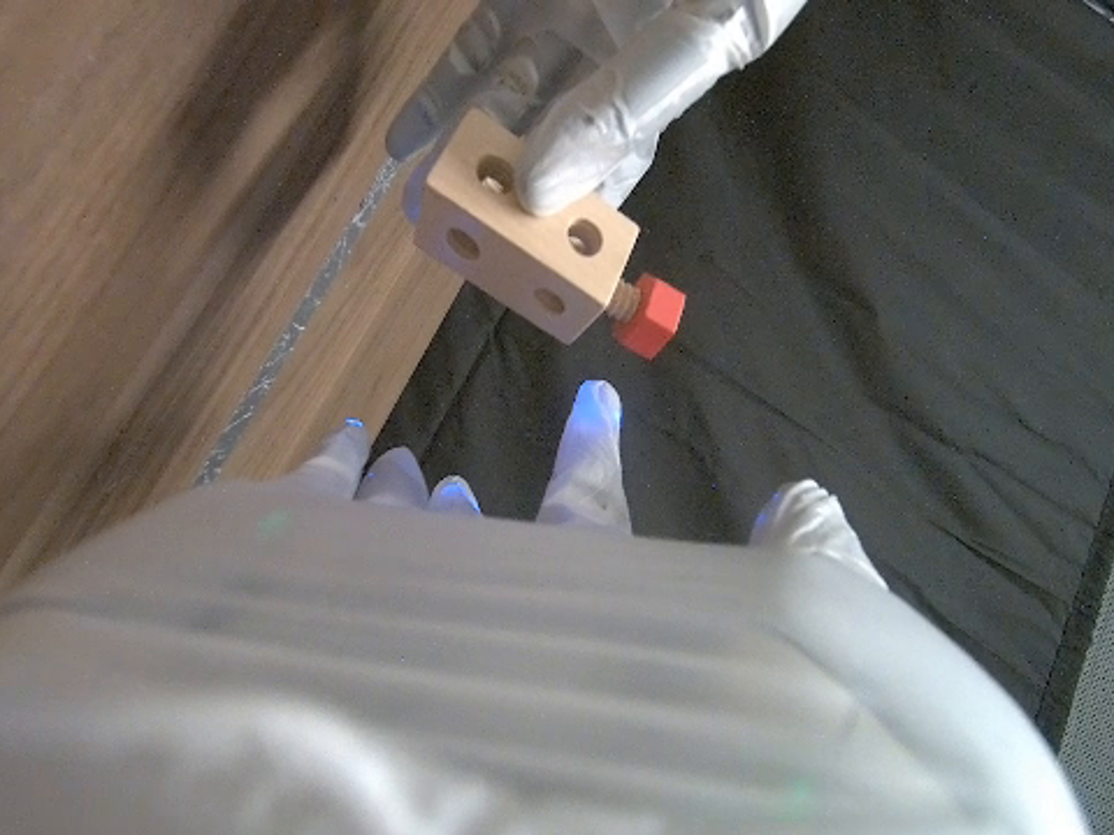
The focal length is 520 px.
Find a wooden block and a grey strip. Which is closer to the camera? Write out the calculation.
Wooden block: at (546, 263), depth ≈ 15.6 cm
Grey strip: at (340, 256), depth ≈ 29.8 cm
Depths: 15.6 < 29.8
Closer to the camera: wooden block
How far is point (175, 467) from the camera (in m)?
0.249
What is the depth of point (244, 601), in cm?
6.5
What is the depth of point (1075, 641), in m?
0.611
